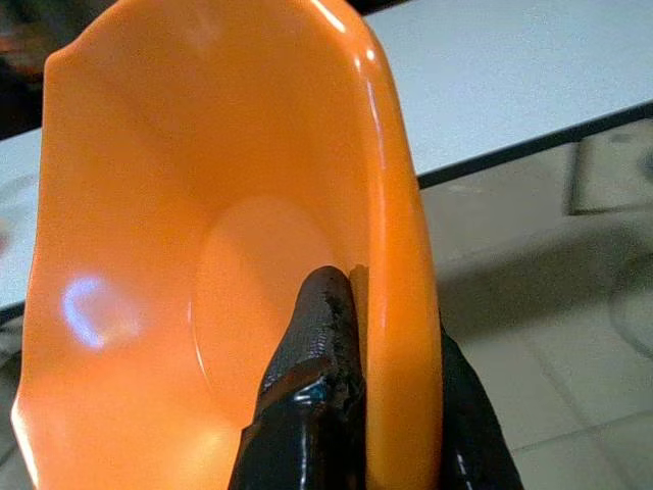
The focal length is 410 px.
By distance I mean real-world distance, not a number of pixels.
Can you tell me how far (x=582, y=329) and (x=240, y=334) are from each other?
3.137ft

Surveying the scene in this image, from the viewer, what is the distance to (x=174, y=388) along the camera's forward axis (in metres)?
0.166

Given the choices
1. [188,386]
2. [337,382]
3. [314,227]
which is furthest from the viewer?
[188,386]

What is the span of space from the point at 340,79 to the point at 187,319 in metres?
0.135

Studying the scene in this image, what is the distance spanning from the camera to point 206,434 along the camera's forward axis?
0.159 meters

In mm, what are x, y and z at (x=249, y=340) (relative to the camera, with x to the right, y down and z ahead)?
(-28, 36, 148)

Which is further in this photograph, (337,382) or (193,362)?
(193,362)

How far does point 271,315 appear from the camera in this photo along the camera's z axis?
13.8 cm

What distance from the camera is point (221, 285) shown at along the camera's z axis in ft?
0.522

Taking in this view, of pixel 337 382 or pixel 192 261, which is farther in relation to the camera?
pixel 192 261

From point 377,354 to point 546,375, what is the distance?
95.3cm

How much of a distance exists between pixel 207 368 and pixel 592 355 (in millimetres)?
938

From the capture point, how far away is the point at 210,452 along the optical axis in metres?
0.156

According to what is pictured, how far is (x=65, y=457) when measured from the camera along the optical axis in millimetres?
160

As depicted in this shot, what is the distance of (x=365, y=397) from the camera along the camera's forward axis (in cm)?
6.1

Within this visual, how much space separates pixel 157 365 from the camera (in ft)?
0.556

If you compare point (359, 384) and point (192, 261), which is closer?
point (359, 384)

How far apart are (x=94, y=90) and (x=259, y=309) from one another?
0.100 m

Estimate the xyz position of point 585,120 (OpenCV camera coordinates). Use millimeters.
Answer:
(225, -104, 358)

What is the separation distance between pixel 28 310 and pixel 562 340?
0.972 meters

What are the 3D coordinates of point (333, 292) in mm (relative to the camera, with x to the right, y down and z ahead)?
(1, 10, 77)

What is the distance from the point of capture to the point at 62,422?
16.6 cm

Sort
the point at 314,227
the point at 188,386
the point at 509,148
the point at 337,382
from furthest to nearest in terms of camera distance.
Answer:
the point at 509,148 → the point at 188,386 → the point at 314,227 → the point at 337,382
